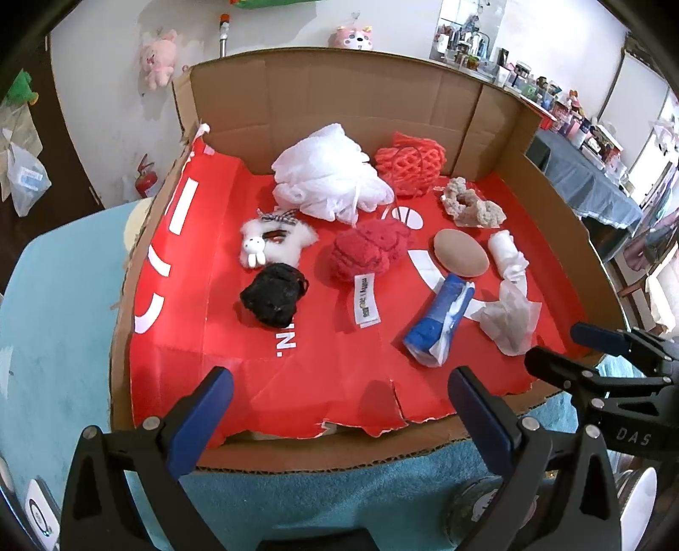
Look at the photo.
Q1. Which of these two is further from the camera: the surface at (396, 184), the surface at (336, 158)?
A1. The surface at (396, 184)

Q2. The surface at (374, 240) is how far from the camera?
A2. About 6.7 inches

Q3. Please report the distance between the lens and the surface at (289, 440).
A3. About 5.0 inches

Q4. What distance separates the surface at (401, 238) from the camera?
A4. About 7.0 inches

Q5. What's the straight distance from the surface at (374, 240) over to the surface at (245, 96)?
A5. About 7.0 inches

